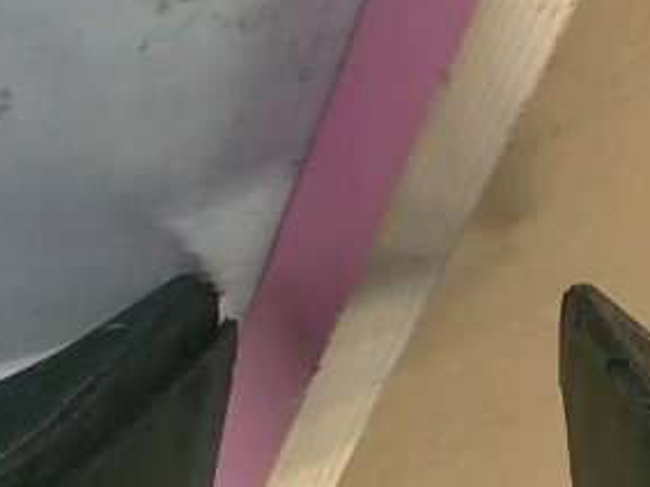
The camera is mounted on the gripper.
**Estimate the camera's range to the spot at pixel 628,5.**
Maybe 14.2 cm.

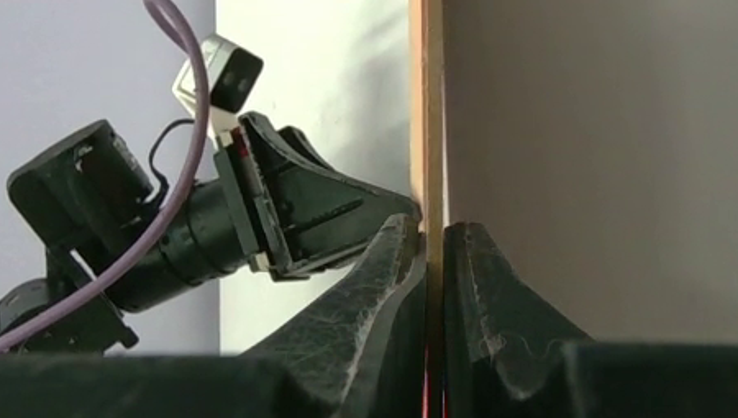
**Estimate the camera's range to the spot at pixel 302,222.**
Maybe 44.0 cm.

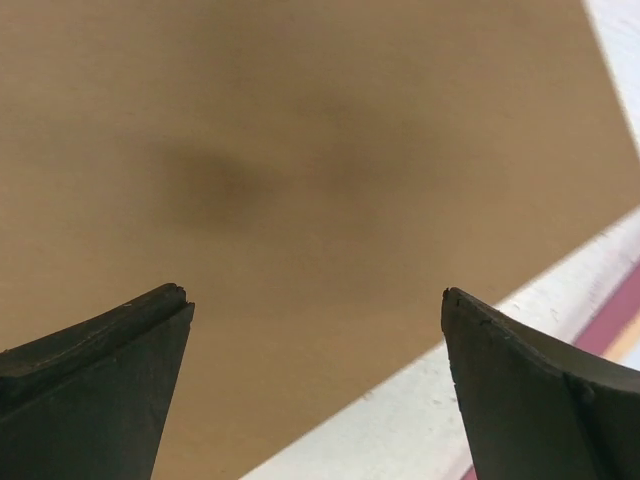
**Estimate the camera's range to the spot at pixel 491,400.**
Maybe 10.0 cm.

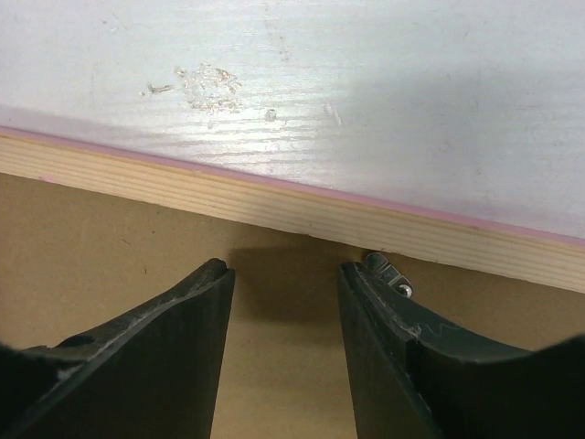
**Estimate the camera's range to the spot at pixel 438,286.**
Maybe 15.1 cm.

